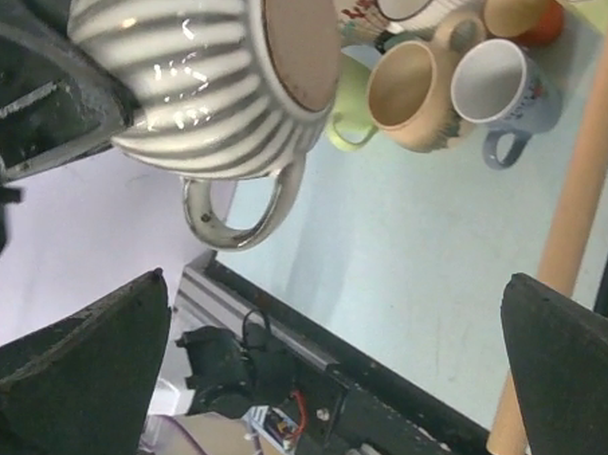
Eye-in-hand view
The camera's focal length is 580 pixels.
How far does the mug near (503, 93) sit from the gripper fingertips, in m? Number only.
0.368
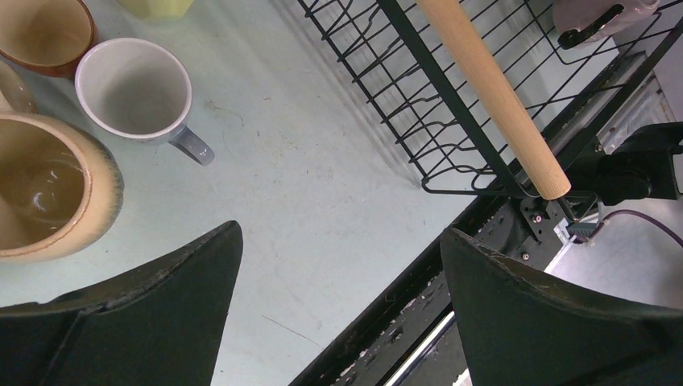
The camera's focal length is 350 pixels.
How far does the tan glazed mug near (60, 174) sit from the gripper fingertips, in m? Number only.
0.267
